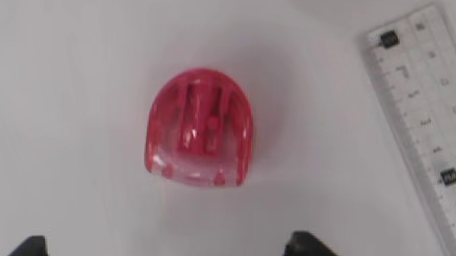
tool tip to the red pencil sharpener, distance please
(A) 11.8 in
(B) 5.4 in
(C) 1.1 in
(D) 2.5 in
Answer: (D)
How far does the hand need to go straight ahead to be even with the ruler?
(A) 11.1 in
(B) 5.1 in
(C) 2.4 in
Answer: (C)
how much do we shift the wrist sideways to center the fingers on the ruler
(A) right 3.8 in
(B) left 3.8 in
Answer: (A)
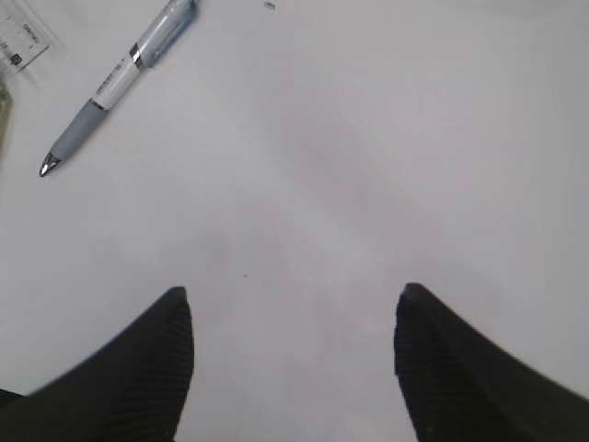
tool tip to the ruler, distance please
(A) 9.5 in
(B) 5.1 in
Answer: (A)
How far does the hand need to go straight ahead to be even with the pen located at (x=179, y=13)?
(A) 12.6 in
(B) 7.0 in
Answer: (B)
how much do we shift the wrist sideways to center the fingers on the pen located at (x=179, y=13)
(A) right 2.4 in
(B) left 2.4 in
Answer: (B)
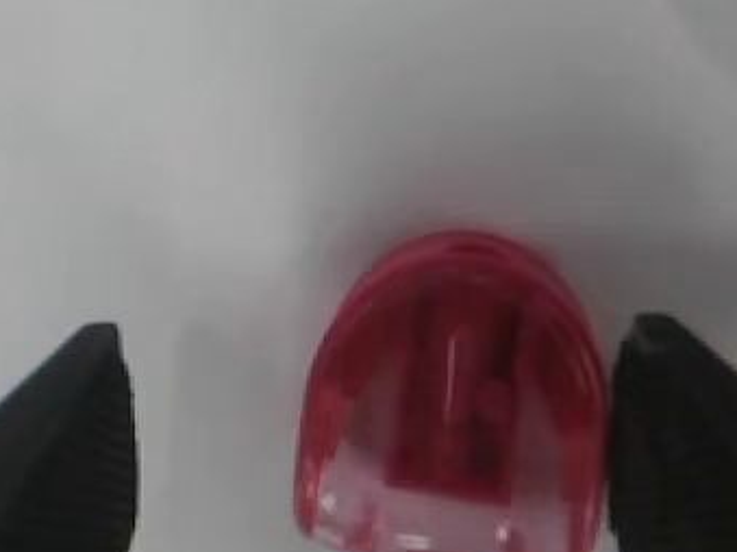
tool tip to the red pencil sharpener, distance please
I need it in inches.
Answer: 0.5 in
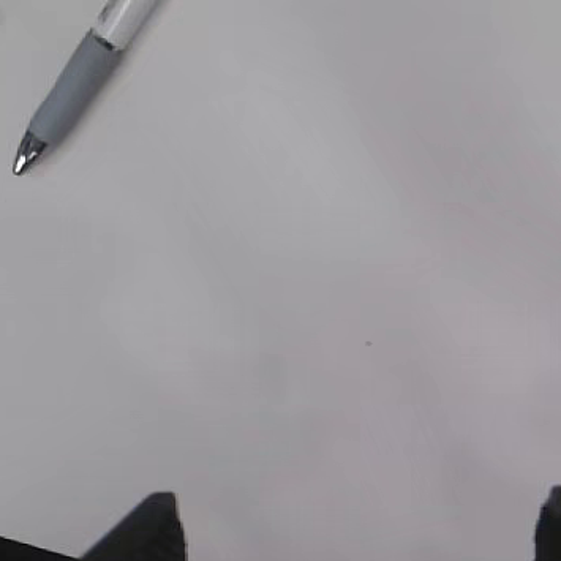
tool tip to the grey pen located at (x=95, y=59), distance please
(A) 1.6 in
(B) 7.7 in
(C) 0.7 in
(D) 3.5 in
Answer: (B)
